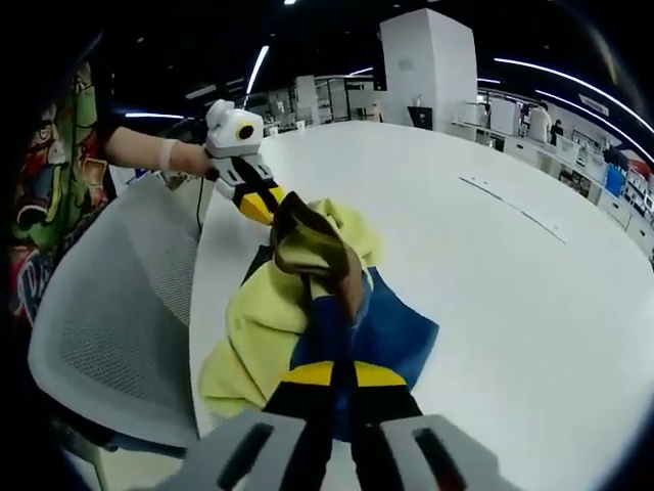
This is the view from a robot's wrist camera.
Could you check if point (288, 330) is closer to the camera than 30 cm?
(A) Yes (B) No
(A)

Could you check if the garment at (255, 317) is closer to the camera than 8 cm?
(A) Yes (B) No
(B)

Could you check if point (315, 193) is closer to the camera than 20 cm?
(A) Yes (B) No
(B)

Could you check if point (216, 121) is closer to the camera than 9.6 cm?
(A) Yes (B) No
(B)

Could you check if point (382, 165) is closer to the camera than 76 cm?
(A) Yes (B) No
(A)

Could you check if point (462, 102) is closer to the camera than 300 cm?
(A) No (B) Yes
(B)

